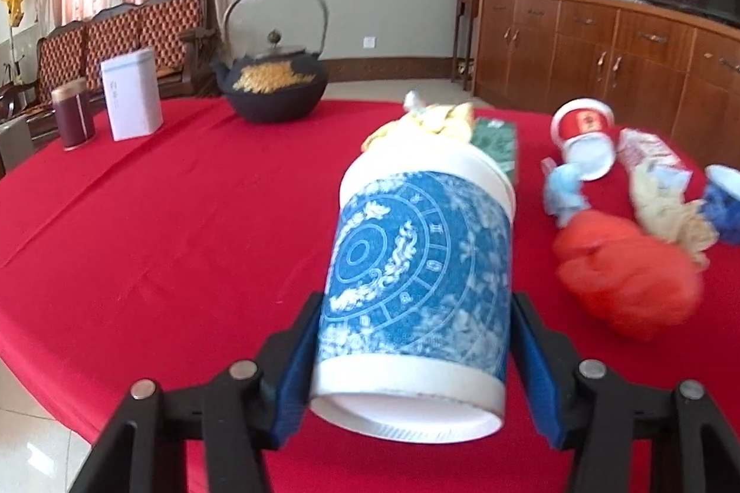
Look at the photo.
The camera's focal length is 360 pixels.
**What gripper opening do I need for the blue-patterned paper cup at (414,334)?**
5.1 cm

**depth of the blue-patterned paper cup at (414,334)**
7.8 cm

